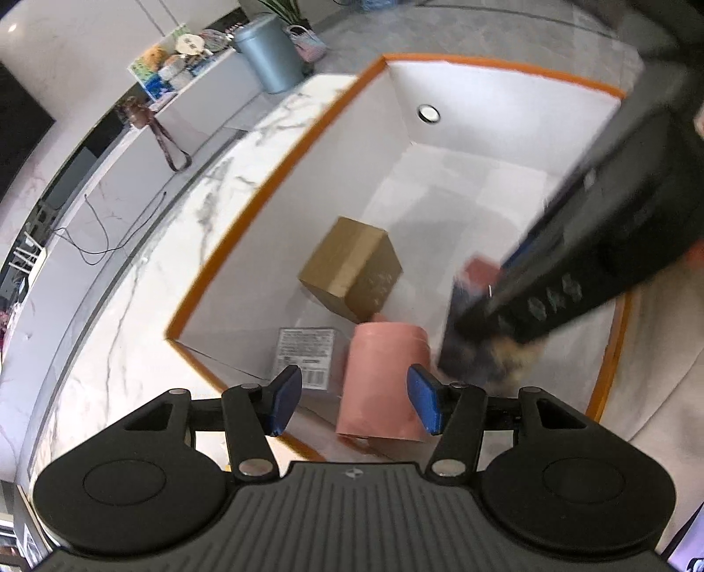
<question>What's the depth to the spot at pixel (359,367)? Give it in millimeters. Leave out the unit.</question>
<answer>195</answer>
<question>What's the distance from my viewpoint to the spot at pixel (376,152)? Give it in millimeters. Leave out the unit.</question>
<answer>291</answer>
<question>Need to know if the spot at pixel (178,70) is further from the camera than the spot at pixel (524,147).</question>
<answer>yes</answer>
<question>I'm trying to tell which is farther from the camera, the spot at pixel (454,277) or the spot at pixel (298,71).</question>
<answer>spot at pixel (298,71)</answer>
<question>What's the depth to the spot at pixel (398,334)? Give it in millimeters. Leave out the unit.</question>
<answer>199</answer>
